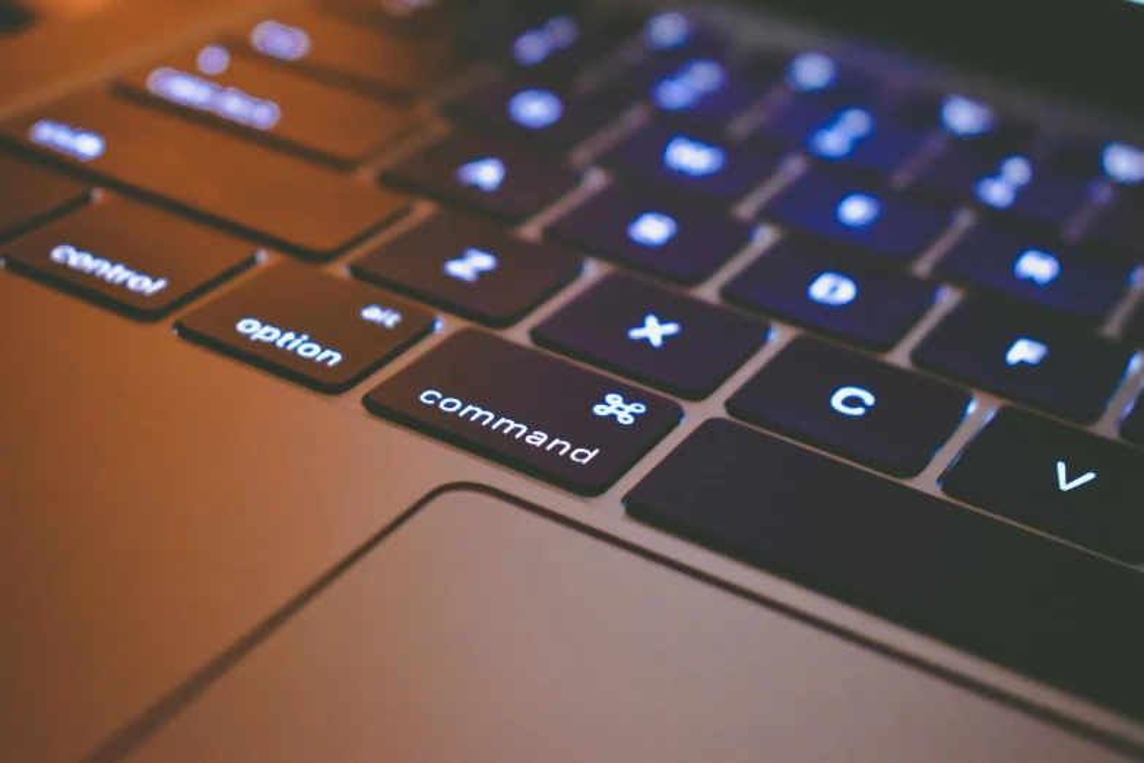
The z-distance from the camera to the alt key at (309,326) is 0.150 meters.
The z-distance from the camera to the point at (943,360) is 0.152 meters.
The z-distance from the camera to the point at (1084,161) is 0.181 meters.
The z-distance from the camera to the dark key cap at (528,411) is 0.143 meters.
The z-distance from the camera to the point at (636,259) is 0.163 meters.
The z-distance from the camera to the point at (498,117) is 0.186 meters.
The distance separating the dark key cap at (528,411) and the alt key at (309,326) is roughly 0.022 meters.
